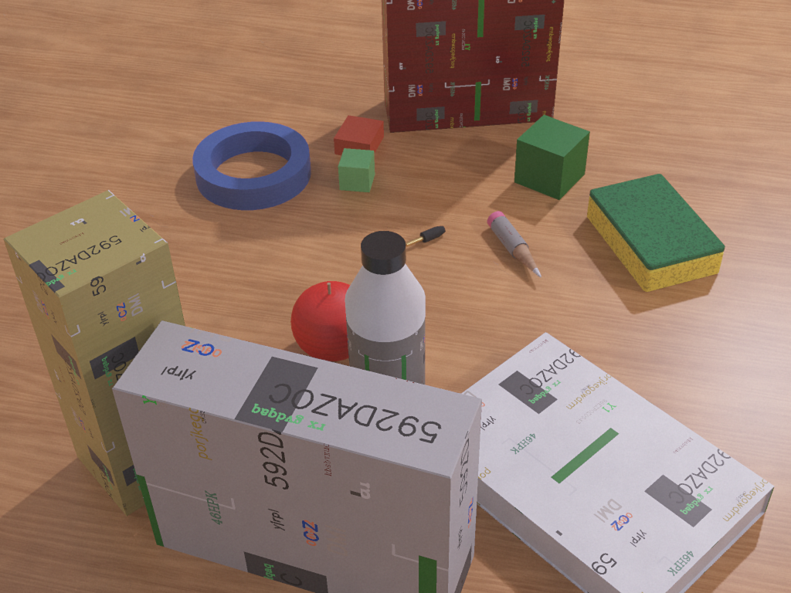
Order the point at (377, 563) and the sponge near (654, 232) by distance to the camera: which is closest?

the point at (377, 563)

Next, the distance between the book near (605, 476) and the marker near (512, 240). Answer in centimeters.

26.9 centimetres

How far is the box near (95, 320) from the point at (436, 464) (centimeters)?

22.0 centimetres

